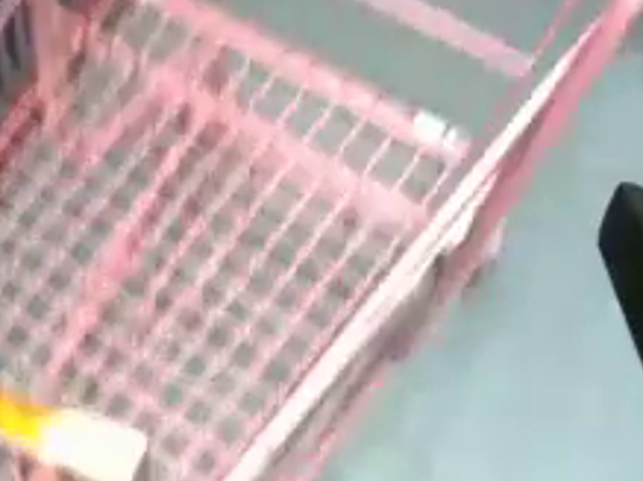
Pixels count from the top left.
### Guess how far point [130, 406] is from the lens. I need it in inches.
49.1 in.

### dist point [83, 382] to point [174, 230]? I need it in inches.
9.5 in.

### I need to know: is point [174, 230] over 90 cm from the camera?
Yes.

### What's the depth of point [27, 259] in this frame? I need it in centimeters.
129.8 cm.

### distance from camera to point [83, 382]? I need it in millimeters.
1252 mm.

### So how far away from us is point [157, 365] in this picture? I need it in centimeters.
128.6 cm.

